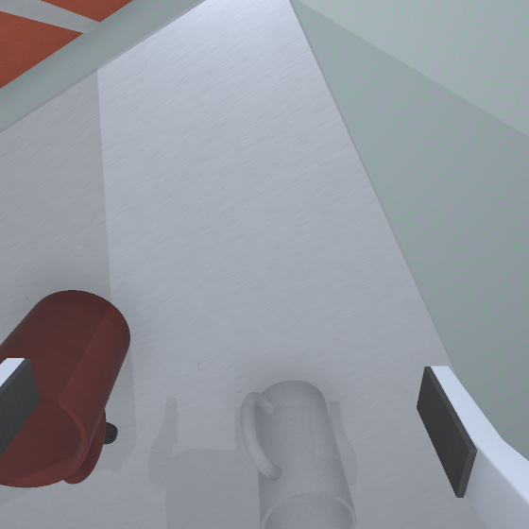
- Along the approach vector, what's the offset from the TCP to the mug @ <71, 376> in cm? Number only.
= 11.7
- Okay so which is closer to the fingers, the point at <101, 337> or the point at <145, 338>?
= point at <101, 337>
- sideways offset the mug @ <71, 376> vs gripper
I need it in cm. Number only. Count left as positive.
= 11.0
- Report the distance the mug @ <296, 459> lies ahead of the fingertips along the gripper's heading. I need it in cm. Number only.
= 13.3
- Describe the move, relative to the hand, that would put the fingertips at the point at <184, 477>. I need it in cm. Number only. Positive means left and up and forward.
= [7.3, -29.3, 21.4]
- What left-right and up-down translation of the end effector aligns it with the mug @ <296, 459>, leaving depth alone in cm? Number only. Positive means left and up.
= [-3.2, -17.6]
